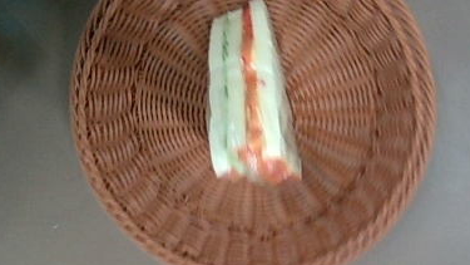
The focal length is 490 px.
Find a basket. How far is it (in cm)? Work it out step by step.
Position in the image: (367, 183)
Edge pixels: (70, 104), (435, 104)
Size in pixels = 435 - 70 = 365 px
Actual size ≈ 29.3 cm
Distance = focal length × actual size / size in pixels = 490 × 29.3 / 365 = 39.3 cm
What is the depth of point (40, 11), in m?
0.431
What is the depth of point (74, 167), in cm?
46.8
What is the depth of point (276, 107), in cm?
33.5
